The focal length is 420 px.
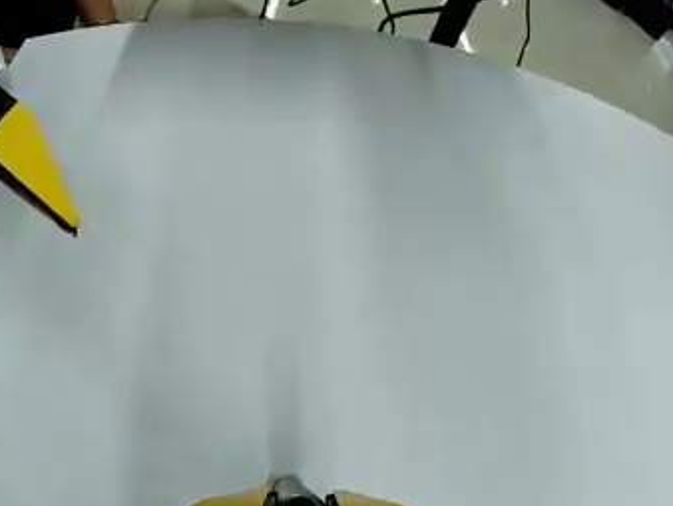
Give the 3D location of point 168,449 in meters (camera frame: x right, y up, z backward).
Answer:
(-0.075, -0.088, -0.164)

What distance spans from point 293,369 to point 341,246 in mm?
73

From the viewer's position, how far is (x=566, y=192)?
299 millimetres

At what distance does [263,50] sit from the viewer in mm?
295

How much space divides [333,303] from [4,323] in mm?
178

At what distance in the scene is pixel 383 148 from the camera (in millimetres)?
271

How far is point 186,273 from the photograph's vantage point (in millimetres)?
204

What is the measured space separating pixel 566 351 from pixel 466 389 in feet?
0.27

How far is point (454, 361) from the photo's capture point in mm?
215

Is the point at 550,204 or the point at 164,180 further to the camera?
the point at 550,204

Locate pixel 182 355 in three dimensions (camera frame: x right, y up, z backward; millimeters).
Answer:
(-73, -48, -185)

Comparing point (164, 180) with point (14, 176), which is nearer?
point (14, 176)

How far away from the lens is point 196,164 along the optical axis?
0.23 meters

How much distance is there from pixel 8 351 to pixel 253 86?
22.6cm

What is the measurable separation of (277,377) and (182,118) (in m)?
0.17

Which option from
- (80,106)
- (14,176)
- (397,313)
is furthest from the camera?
(80,106)

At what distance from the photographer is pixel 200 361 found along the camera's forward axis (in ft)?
0.61

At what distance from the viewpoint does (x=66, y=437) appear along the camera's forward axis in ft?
0.51

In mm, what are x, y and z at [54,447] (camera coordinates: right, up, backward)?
(-132, -88, -150)

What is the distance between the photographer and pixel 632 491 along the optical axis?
0.20 metres

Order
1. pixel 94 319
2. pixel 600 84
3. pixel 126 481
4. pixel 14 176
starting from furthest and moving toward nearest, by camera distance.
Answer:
pixel 600 84 → pixel 94 319 → pixel 126 481 → pixel 14 176

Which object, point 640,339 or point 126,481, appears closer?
point 126,481

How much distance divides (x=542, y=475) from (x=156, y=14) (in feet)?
2.53
